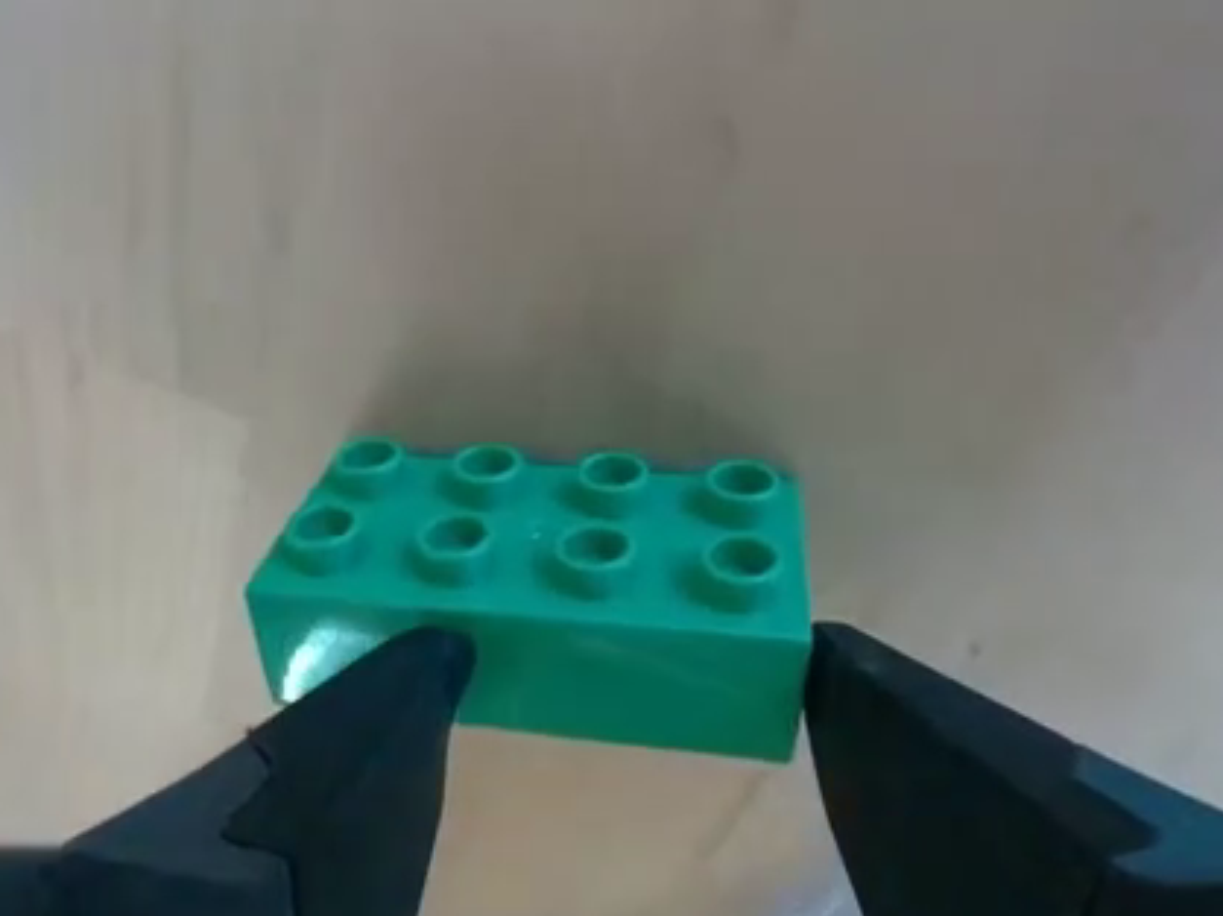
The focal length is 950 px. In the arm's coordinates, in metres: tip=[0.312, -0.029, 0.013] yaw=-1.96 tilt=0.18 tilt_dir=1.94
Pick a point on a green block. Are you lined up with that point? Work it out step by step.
Green block: pixel (545, 572)
Spot straight below the gripper: (626, 673)
Gap right in the image ~ -0.010 m
Gap up in the image ~ 0.011 m
Image right, in the arm's axes = (cos(yaw), sin(yaw)) = (cos(-1.96), sin(-1.96)) = (-0.379, -0.925)
Image up, in the arm's axes = (-sin(yaw), cos(yaw)) = (0.925, -0.379)
Move = gap right * image right + gap up * image up = -0.010 * (-0.379, -0.925) + 0.011 * (0.925, -0.379) = (0.014, 0.005) m
Target = tip + move = (0.312, -0.029) + (0.014, 0.005) = (0.326, -0.024) m
Distance to move = sqrt(0.014**2 + 0.005**2) = 0.015 m
Lined up (within 0.02 m)? 0.015 < 0.02, so yes
